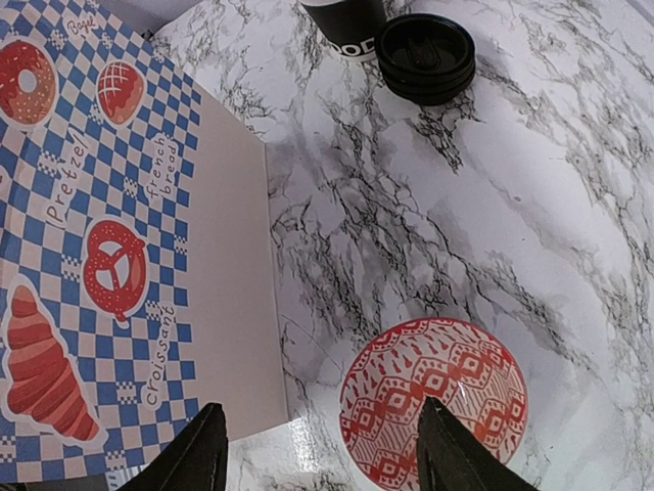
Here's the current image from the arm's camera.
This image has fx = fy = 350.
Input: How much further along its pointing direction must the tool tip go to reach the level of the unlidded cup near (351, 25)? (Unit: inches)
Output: Roughly 11.3 inches
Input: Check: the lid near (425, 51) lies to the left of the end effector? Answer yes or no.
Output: No
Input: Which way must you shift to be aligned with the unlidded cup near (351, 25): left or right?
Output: Right
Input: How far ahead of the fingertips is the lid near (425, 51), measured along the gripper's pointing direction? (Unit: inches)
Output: Roughly 10.6 inches
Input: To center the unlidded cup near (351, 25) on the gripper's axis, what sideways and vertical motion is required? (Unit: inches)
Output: Right: 1.2 inches, then up: 5.8 inches
